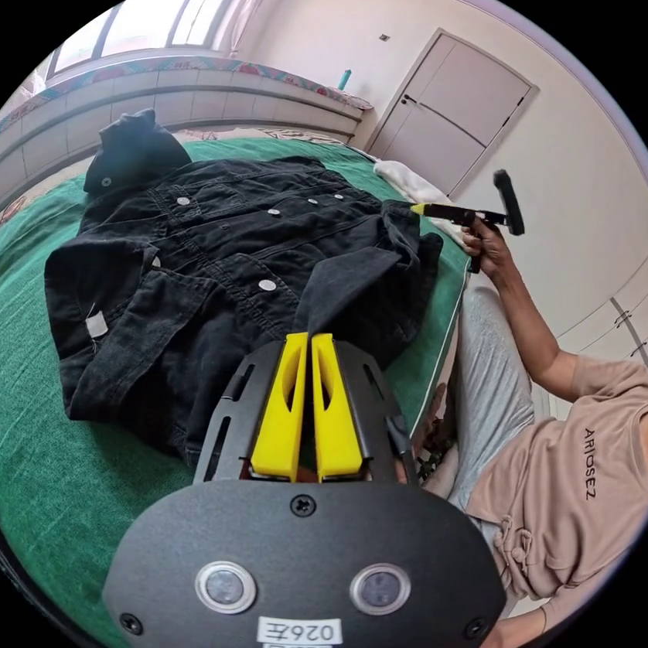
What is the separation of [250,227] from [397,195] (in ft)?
2.47

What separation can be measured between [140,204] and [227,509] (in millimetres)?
417

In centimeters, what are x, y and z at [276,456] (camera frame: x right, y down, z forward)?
(-1.5, 4.2, 6.1)

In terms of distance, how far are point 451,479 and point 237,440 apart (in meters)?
0.57

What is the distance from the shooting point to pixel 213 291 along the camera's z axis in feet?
0.75

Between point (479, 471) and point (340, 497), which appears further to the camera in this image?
point (479, 471)

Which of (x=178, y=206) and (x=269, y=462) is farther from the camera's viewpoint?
(x=178, y=206)

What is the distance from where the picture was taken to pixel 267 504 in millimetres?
42

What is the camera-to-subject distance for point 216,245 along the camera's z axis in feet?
0.89

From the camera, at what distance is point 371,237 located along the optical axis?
42.7 centimetres

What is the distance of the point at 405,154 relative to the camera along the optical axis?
2.09 meters

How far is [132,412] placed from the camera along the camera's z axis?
0.14m

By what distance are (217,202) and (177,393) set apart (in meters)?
0.35

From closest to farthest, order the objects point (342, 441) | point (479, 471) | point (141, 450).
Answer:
point (342, 441)
point (141, 450)
point (479, 471)

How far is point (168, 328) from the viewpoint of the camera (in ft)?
0.59

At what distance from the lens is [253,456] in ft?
0.20

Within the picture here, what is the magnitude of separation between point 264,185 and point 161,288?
358 millimetres

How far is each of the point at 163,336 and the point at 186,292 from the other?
0.204 feet

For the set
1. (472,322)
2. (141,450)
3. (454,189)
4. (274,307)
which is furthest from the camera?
(454,189)

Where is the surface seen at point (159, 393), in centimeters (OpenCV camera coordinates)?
(-14.5, 6.0, 15.1)

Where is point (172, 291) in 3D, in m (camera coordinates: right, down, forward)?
(-0.164, -0.038, 0.201)

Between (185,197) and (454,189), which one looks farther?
(454,189)

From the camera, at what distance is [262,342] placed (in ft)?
0.74
